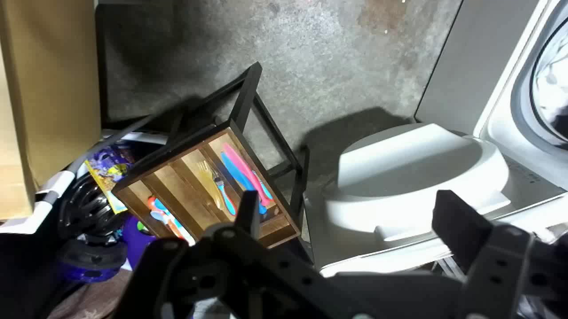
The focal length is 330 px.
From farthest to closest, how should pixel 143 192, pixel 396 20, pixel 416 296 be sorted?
pixel 396 20, pixel 143 192, pixel 416 296

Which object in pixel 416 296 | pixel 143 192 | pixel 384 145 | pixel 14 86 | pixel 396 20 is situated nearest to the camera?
pixel 416 296

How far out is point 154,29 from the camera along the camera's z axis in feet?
3.92

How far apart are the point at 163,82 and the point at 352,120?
2.604 feet

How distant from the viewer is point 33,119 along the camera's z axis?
0.59m

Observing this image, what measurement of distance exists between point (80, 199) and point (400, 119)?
1.28 m

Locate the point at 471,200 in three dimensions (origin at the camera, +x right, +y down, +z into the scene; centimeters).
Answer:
(33.7, 7.1, 59.5)

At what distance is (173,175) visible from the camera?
2.302 feet

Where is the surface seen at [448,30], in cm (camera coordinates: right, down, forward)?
(63.0, -51.3, 126.6)

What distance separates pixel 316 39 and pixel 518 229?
1242mm

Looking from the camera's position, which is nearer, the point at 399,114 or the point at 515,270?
the point at 515,270

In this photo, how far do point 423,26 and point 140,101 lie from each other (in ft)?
3.77

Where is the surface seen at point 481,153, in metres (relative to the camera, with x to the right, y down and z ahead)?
(0.427, -0.018, 0.713)

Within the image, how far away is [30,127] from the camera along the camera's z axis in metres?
0.59

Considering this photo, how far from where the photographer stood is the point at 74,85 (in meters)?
0.74

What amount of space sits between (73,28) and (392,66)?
1.08 meters

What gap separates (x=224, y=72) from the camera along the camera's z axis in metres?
1.28

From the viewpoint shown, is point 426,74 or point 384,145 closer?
point 384,145

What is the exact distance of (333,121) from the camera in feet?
4.62

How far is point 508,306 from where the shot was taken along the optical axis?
73 mm

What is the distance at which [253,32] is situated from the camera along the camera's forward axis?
122.6cm

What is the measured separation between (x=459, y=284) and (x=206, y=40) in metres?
1.29

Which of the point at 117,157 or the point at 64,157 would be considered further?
the point at 117,157
